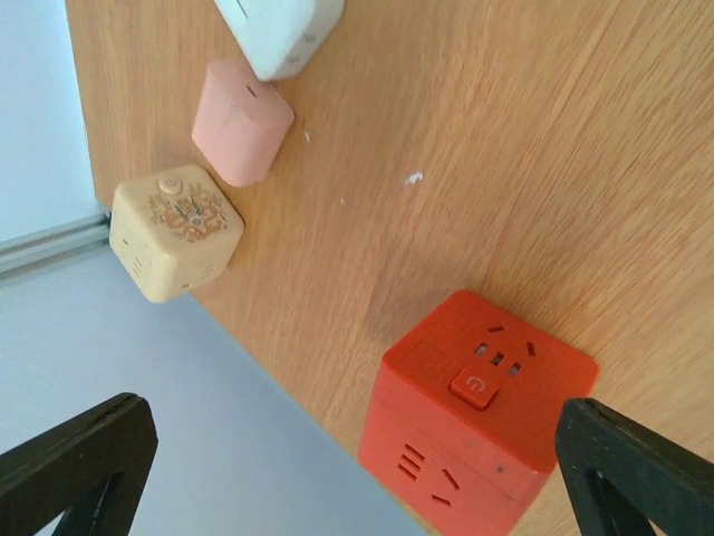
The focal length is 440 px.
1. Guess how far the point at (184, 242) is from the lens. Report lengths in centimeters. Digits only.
23.7
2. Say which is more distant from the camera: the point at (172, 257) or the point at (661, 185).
point at (172, 257)
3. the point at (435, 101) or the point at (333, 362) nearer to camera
point at (435, 101)
